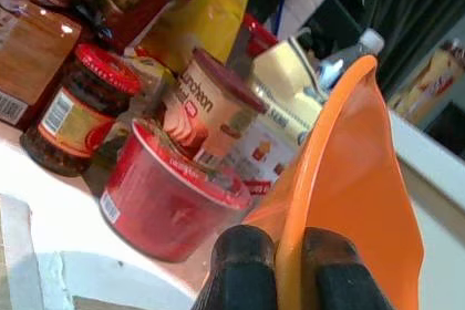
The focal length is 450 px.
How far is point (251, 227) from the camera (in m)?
0.085
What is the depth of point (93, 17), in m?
0.402
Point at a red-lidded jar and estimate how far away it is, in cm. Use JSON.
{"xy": [99, 85], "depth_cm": 37.9}
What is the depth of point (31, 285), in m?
0.281
